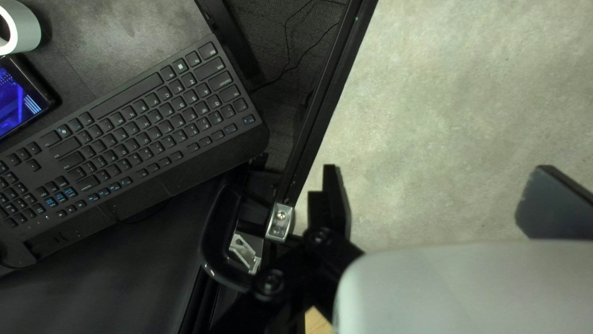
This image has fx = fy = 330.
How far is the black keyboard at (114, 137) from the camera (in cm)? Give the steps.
Physical size: about 12.6 cm
Opposite edges: (94, 101), (139, 183)
Size in pixels = sqrt((139 - 94)^2 + (183 - 101)^2) = 94 px
Distance from the camera = focal length * physical size / size in pixels = 330 * 12.6 / 94 = 44.2 cm
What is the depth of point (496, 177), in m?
0.311
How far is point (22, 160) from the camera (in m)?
0.471
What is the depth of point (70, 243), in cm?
55.3
